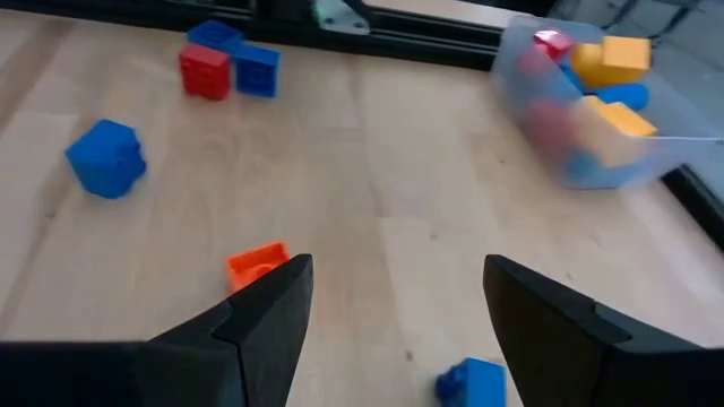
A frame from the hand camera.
Prompt: If depth keying removed only the more distant of the orange block at <250, 265> and the small blue block at <257, 60>, would the small blue block at <257, 60> stay in the picture?
Response: no

Prompt: Splitting the image with a vertical line between the small blue plastic brick at <104, 156> and the orange block at <250, 265>, is the small blue plastic brick at <104, 156> in the right or left part?
Response: left

Prompt: When the orange block at <250, 265> is pulled away from the small blue plastic brick at <104, 156>, which side of the orange block at <250, 265> goes last, right or left?
Response: left

Prompt: If a horizontal line swept down the image from its top edge, which would it touch first, the orange block at <250, 265> or the small blue plastic brick at <104, 156>?
Response: the small blue plastic brick

